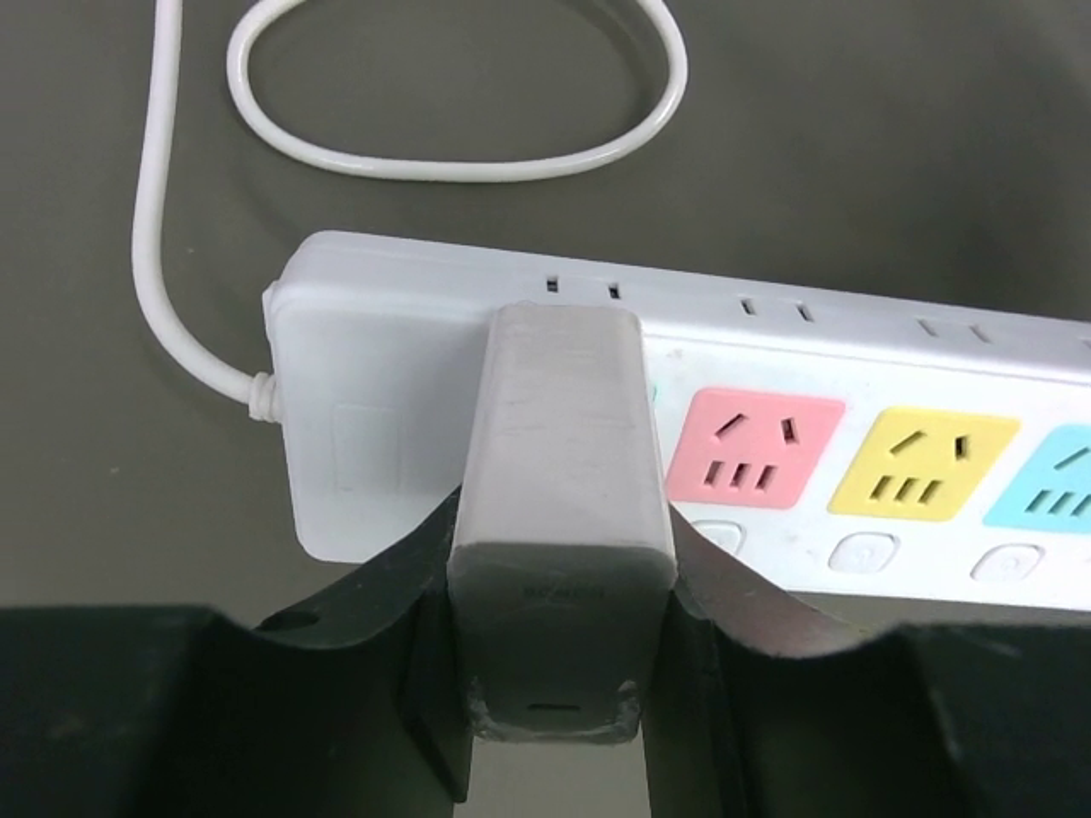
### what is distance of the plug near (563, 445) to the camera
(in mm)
Roughly 100 millimetres.

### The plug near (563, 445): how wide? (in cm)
3 centimetres wide.

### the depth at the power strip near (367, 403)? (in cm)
It's 14 centimetres away.

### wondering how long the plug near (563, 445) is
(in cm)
Somewhere around 7 centimetres.

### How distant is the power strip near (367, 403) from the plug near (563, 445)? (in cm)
About 6 centimetres.

